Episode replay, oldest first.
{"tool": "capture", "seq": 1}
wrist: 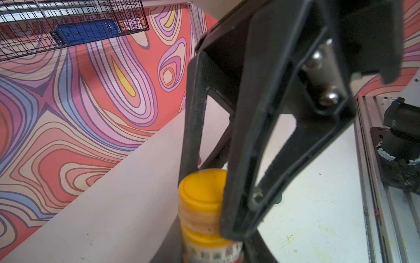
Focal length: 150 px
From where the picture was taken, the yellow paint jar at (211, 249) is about 6.1 centimetres away.
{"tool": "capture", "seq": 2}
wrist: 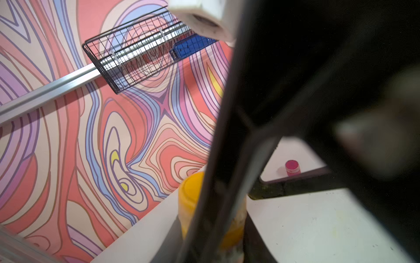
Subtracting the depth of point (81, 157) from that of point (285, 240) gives -14.2 centimetres.
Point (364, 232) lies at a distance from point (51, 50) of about 77.4 centimetres.
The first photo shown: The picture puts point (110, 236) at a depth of 35.7 centimetres.
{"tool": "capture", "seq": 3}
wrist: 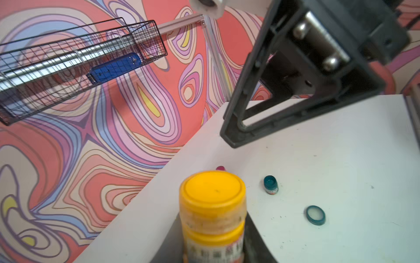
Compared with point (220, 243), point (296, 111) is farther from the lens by 2.5 centimetres.
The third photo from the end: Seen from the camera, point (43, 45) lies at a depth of 38.4 centimetres.
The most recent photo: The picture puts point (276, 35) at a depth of 7.4 centimetres.
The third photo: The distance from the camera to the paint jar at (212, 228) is 6.0 centimetres.
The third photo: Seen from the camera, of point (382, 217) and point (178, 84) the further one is point (178, 84).
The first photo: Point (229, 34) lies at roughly 7.3 centimetres from the camera.
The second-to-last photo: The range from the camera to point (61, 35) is 38.1 centimetres.
